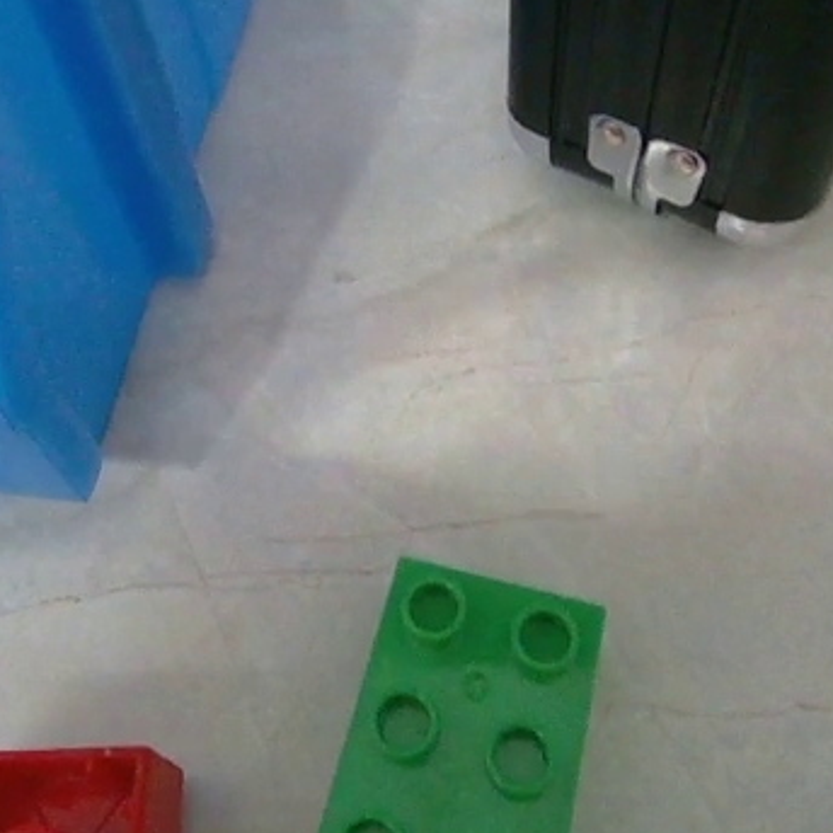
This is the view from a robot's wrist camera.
Checking alignment with the red brick at pixel (37,817): does the arm go left or right? Answer: left
How should the TCP move, along its own three axes, to reach the green brick at pixel (458,727)? Use cm. Answer: right by 0.8 cm; down by 3.6 cm; forward by 2.3 cm
How far forward is the red brick at pixel (37,817), measured from the fingertips along where the gripper points? Use cm. Answer: approximately 2.1 cm
Given the wrist camera frame, should the end effector be moved up or down to point directly at the red brick at pixel (37,817)? Answer: down
